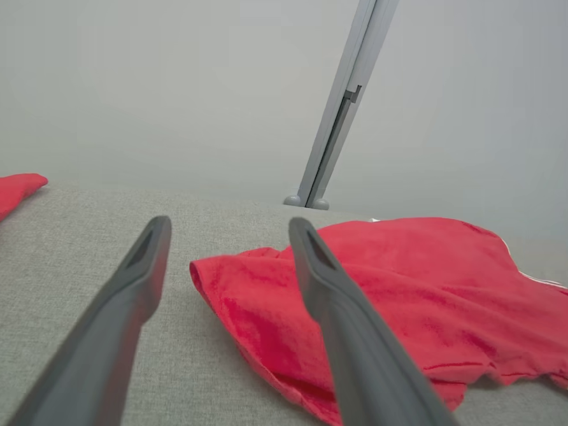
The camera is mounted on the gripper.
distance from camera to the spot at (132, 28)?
512 mm
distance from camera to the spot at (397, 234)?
337 mm
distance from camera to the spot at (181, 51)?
547 mm
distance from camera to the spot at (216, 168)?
681 mm
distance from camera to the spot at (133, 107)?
580 mm
